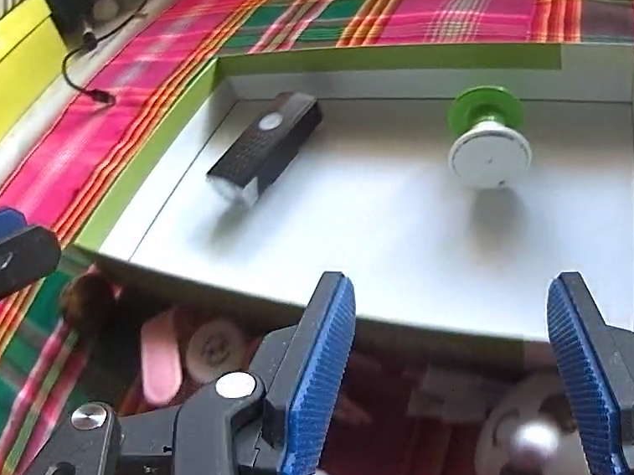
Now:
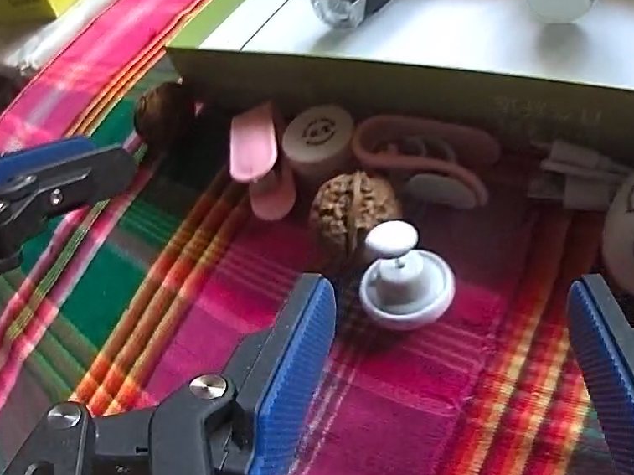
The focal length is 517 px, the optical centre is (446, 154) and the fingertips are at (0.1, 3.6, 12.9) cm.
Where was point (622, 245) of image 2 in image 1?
[490, 473]
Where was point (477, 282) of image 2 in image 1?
out of view
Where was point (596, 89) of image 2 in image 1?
[457, 334]
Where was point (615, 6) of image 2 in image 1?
[505, 171]
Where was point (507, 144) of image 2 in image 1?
[387, 363]
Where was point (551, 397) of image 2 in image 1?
out of view
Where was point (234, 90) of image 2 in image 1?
[144, 286]
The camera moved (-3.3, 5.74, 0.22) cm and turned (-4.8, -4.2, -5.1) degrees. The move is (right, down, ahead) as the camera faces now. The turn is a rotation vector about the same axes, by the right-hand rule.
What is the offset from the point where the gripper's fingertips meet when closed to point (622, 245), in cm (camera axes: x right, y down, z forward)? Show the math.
Match in image 1: (490, 473)
Lens distortion: too large to triangulate
Depth ~ 13.2 cm
Right of the camera ~ 4.8 cm
Down from the camera ~ 2.4 cm
Offset = (right, down, depth) - fingertips = (4.8, 2.4, 13.2) - (0.1, 3.6, 12.9) = (4.7, -1.2, 0.3) cm
Between the fingers? maybe
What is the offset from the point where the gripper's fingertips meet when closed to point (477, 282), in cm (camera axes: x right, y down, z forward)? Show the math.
Match in image 1: out of view, so can't triangulate
Depth ~ 14.7 cm
Right of the camera = (x - centre x) * depth / focal length = (477 - 446) * 14.7 / 517 = 0.9 cm
Down from the camera = (y - centre y) * depth / focal length = (282 - 154) * 14.7 / 517 = 3.6 cm
Offset = (right, down, depth) - fingertips = (0.9, 3.6, 14.7) - (0.1, 3.6, 12.9) = (0.8, 0.0, 1.8) cm
Between the fingers? no
